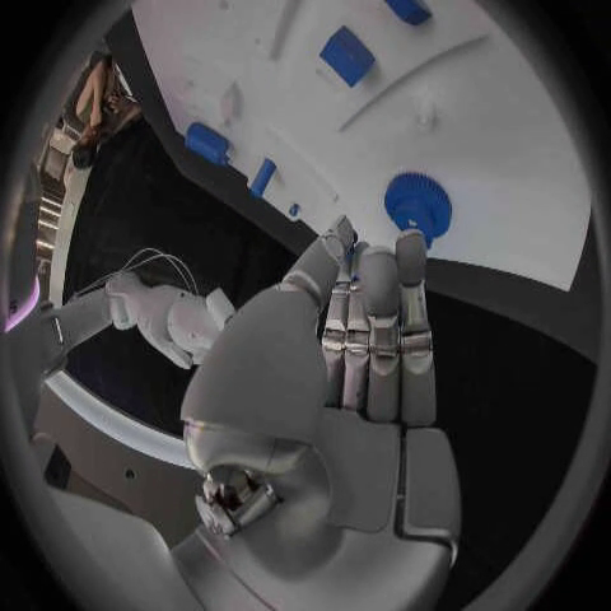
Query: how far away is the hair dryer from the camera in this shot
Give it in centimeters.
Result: I can't find the hair dryer in this picture.
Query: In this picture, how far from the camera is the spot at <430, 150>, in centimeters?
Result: about 7.8cm
